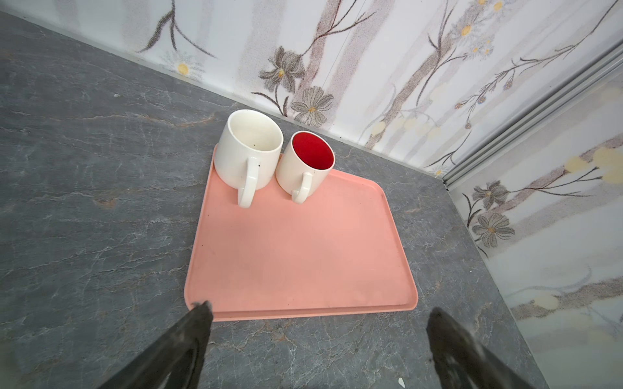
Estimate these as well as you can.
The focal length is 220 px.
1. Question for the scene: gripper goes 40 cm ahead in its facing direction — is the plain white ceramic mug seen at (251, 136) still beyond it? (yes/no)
No.
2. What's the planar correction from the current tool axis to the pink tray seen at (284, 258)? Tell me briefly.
It's 4.8 cm left and 14.0 cm down.
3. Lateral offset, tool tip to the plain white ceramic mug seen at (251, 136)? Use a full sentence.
With respect to the gripper tips, the lateral displacement of the plain white ceramic mug seen at (251, 136) is 10.3 cm left.
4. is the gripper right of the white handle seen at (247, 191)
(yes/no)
Yes.
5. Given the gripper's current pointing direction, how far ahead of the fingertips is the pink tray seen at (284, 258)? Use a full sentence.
The along-axis distance from the fingertips to the pink tray works out to 18.7 cm.
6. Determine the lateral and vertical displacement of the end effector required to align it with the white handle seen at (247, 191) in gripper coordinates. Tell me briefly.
Shift 9.2 cm left and 4.2 cm down.
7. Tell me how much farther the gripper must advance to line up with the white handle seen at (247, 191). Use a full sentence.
The approach-axis offset between the TCP and the white handle seen at (247, 191) is 20.1 cm.
